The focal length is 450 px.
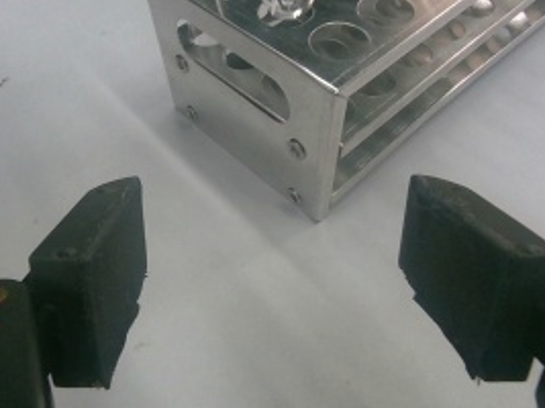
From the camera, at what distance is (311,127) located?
0.497 ft

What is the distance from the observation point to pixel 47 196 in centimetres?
20.0

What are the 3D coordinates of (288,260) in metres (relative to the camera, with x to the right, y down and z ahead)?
(0.006, 0.023, 0.181)

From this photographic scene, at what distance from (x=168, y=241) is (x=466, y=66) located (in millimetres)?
164

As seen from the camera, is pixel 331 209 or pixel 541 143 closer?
pixel 331 209

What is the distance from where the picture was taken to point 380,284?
175 millimetres

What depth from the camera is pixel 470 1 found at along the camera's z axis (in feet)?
0.529

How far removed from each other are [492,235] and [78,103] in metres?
0.221

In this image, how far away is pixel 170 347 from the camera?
6.32 inches

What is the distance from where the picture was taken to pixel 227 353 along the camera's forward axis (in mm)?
160

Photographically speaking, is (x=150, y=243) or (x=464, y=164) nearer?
(x=150, y=243)

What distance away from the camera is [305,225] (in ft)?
0.626

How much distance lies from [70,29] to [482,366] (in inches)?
11.43

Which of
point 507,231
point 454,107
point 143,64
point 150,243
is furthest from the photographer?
point 143,64

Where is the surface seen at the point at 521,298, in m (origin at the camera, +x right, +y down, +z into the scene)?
(0.041, 0.016, 0.075)

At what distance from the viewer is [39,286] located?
69 millimetres

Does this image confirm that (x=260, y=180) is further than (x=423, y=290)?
Yes

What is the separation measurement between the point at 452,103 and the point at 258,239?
126 millimetres

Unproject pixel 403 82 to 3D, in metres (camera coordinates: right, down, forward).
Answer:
(0.050, -0.047, 0.176)

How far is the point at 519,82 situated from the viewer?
0.240m

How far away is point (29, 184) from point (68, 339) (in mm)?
160

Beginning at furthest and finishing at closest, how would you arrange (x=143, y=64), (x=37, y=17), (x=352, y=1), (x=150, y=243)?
(x=37, y=17) > (x=143, y=64) > (x=150, y=243) > (x=352, y=1)

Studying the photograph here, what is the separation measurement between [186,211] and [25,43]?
0.555ft
